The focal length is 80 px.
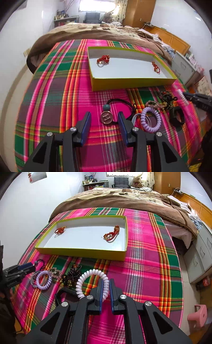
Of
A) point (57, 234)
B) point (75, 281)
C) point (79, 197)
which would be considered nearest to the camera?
point (75, 281)

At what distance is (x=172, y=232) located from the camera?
0.505 meters

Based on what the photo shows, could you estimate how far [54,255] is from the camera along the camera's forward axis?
0.203 m

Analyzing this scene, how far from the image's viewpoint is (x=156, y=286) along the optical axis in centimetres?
13.3

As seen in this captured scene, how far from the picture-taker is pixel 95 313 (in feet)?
0.205

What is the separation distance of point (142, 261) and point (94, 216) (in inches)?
8.15

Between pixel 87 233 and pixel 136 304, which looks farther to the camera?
pixel 87 233

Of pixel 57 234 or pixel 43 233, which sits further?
pixel 43 233

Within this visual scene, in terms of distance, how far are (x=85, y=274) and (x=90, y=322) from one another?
3.46 inches

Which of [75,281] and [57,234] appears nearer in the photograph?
[75,281]

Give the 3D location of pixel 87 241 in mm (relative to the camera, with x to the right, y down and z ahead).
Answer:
(-49, -51, 215)

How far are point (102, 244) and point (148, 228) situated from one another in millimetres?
170

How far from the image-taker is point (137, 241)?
0.664ft

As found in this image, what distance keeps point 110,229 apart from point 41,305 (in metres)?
0.281

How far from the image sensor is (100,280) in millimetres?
114

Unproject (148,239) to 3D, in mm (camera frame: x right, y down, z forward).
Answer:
(123, -62, 204)

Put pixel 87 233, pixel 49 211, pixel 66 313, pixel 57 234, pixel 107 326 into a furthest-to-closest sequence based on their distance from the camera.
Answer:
pixel 49 211, pixel 57 234, pixel 87 233, pixel 107 326, pixel 66 313

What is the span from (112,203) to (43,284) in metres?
0.736

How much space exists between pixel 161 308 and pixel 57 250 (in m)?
0.262

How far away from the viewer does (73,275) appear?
0.144 meters

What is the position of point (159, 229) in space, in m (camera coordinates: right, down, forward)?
(0.194, -0.115, 0.232)

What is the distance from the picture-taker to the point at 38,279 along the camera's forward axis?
0.507 feet

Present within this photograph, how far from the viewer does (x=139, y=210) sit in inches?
20.73
